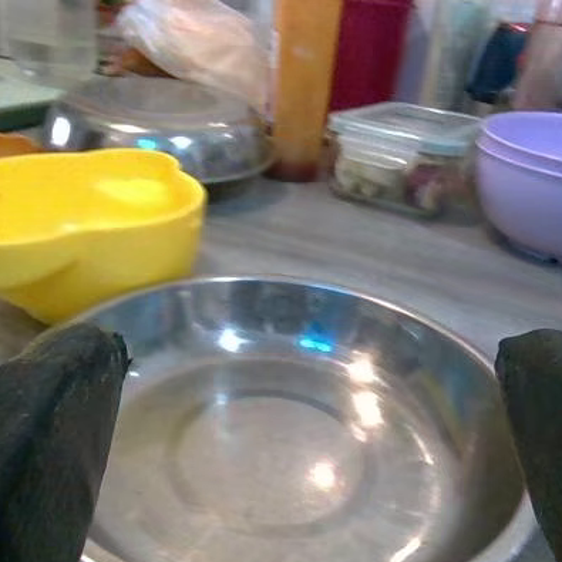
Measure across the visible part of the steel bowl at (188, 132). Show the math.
Real span ≈ 16.1 cm
Edge pixels: (56, 101), (271, 152)
Span in the image = √((271 - 56)² + (152 - 101)²) = 221 px
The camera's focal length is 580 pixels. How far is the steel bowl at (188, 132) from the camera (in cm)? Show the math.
Depth = focal length × real span / span in the image = 580 × 16.1 / 221 = 42.3 cm
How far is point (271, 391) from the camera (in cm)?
22.2
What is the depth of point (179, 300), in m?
0.233
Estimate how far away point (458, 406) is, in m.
0.205
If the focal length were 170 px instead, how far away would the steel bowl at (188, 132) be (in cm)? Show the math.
Depth = focal length × real span / span in the image = 170 × 16.1 / 221 = 12.4 cm
